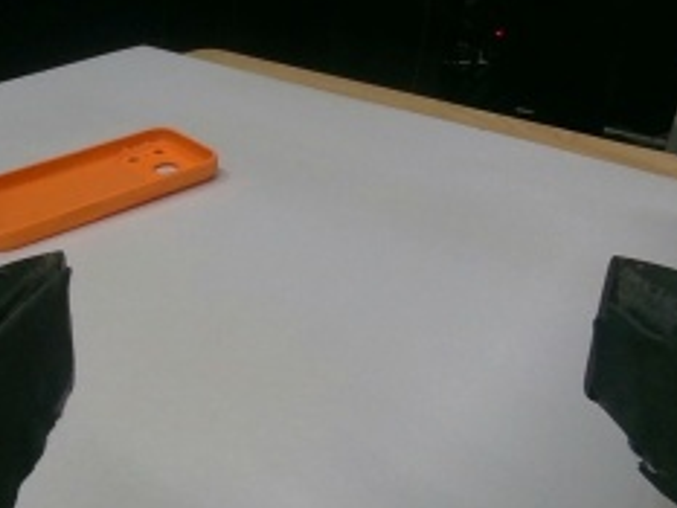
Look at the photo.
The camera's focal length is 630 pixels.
deeper object, the spot at [236, 454] vs the spot at [236, 306] ... the spot at [236, 306]
deeper object, the spot at [326, 413] vs the spot at [239, 108] ... the spot at [239, 108]
deeper object, the spot at [512, 442] vs the spot at [233, 140] ... the spot at [233, 140]
viewer distance to the spot at [634, 468] ... 223 mm
